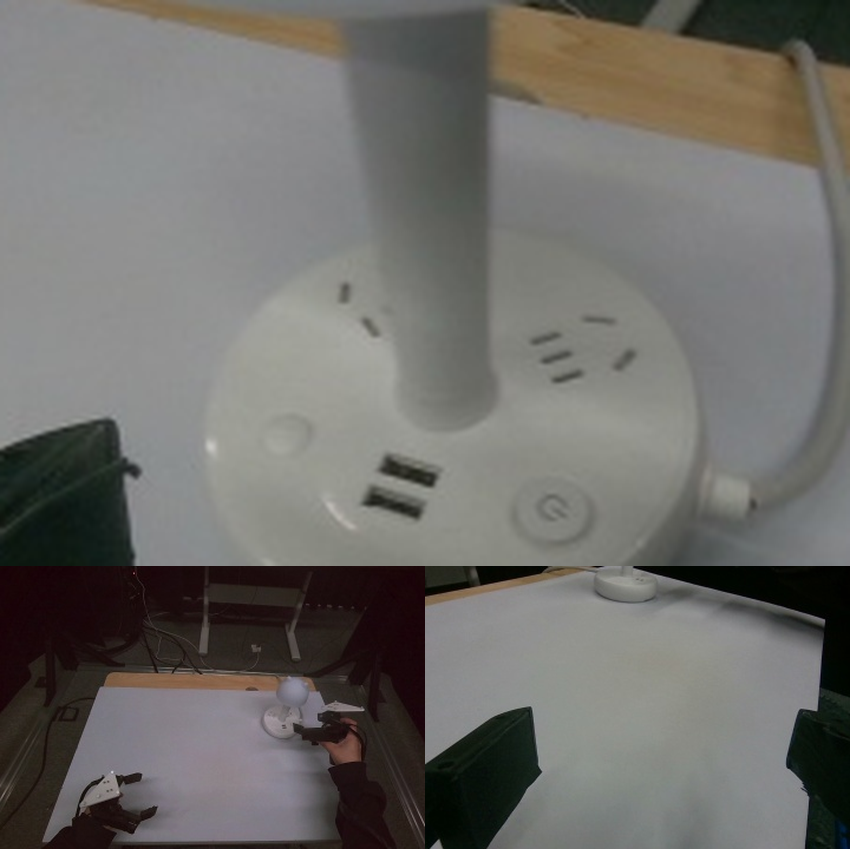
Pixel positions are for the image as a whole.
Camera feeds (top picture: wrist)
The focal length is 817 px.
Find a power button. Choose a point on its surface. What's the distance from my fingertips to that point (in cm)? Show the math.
Where the fingertips would meet: at (504, 455), depth ≈ 11.2 cm
Power button: at (551, 515), depth ≈ 17.1 cm
Forward = object depth - fingertip depth = 17.1 - 11.2 = 5.9 cm
Right of the fingertips ≈ 1.5 cm
Down from the fingertips ≈ 1.6 cm
Straight-line distance = √(forward² + right² + down²) = √(5.9² + 1.5² + 1.6²) = 6.3 cm
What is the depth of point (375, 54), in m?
0.12
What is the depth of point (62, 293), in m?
0.26
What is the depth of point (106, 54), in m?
0.34
